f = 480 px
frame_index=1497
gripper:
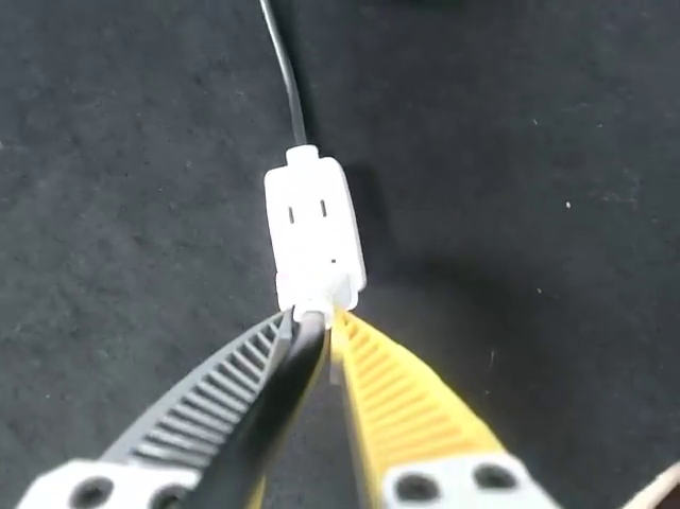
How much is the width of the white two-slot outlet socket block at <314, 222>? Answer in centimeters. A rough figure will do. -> approx. 3 centimeters
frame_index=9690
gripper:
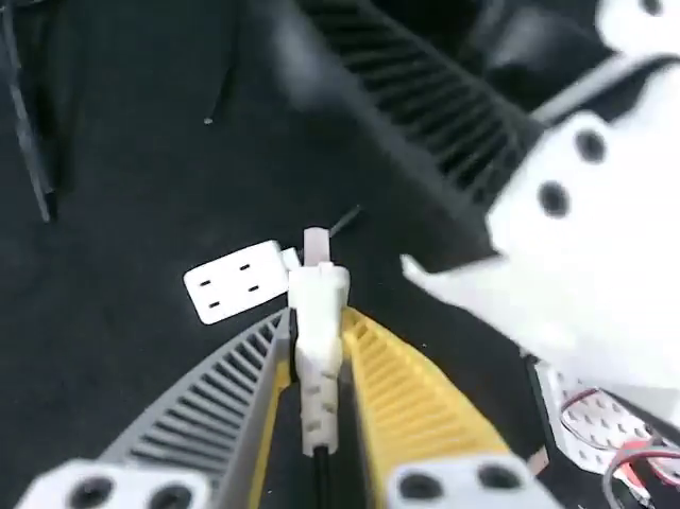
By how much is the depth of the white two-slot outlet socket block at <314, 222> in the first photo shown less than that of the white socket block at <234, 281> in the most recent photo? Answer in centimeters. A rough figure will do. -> 9 centimeters
